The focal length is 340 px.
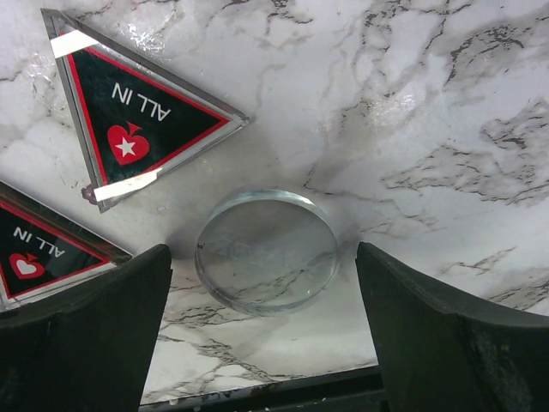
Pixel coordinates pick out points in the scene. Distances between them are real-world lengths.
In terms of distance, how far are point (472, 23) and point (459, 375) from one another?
0.109m

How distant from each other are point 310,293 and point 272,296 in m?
0.019

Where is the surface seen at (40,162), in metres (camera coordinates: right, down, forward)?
(-0.094, -0.018, 0.132)

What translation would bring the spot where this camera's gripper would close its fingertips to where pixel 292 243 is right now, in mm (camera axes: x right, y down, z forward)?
(13, -4, 2)

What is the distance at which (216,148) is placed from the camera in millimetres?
130

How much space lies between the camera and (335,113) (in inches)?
4.89

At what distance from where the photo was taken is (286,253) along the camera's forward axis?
154 millimetres

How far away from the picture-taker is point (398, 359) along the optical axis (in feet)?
0.329

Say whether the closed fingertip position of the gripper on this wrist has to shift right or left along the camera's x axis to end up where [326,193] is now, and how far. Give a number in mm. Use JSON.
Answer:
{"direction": "right", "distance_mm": 26}

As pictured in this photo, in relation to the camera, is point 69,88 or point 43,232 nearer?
point 69,88

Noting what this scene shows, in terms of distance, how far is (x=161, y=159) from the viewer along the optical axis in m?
0.126

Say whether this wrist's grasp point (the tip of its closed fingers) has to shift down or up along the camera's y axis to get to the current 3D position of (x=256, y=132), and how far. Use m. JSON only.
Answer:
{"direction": "up", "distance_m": 0.048}

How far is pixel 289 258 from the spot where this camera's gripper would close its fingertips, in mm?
14

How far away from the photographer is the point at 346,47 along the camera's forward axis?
0.114 meters

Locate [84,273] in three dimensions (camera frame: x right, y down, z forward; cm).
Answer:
(-8.7, 2.9, 15.0)

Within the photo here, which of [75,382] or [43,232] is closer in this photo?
[75,382]

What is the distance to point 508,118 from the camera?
0.412ft

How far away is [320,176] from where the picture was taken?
136 mm

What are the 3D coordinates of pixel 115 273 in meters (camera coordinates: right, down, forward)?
(-0.052, 0.021, 0.107)

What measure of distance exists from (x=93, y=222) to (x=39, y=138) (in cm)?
3.9

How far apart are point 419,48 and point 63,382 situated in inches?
5.51

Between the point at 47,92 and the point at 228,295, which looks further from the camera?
the point at 228,295

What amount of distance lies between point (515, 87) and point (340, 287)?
109mm

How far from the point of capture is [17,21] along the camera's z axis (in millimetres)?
109

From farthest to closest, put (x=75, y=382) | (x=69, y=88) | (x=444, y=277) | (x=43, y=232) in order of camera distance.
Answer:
(x=444, y=277) → (x=43, y=232) → (x=69, y=88) → (x=75, y=382)

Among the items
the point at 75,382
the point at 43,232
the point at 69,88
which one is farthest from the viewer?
the point at 43,232

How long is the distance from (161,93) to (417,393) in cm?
11.9
